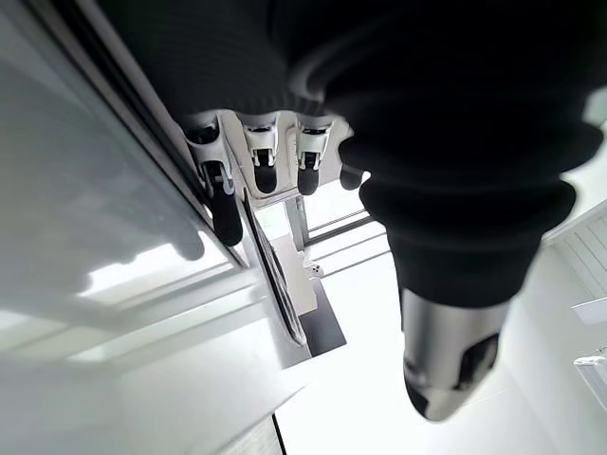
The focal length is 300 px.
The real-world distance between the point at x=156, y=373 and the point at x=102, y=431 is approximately 2.5cm.
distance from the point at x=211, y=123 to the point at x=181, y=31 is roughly 4.8cm
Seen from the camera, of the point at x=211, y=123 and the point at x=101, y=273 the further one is the point at x=211, y=123.
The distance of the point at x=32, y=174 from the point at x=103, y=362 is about 4.8cm.
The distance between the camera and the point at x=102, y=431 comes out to 7.0cm.
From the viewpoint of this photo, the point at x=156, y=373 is 9.4cm away.
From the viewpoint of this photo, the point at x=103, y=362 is 7.7cm away.
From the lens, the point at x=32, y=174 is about 5.9cm away.
